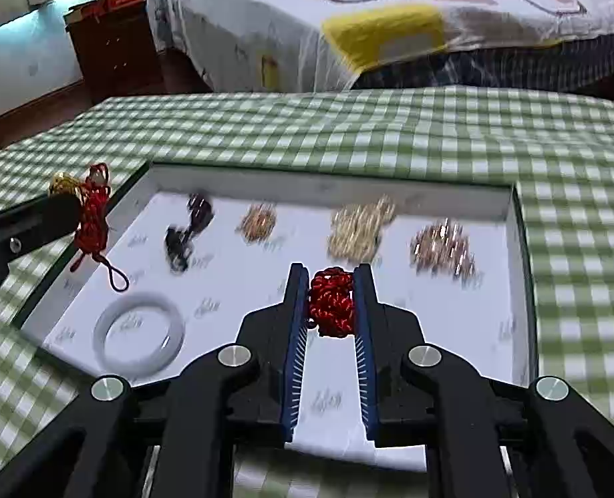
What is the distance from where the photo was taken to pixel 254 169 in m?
0.34

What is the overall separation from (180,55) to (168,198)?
2.21 meters

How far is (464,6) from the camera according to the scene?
0.59 m

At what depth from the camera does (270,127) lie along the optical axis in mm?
456

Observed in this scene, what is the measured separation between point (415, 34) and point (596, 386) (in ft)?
1.86

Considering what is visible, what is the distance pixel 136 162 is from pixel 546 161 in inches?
17.18

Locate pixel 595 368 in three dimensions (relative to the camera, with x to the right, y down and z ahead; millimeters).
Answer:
(171, 82, 199)

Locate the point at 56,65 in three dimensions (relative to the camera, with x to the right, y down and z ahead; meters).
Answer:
(-1.563, -1.037, 1.991)

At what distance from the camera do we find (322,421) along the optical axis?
0.21m

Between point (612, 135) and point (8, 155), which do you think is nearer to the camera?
point (612, 135)

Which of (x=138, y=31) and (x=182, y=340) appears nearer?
(x=182, y=340)

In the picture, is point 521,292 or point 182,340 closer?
point 521,292

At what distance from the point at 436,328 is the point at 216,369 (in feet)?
0.63

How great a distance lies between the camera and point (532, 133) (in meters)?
0.41

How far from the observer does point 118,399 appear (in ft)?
0.23

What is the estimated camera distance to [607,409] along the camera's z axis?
17.9 centimetres

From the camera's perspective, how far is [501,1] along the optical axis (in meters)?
0.67
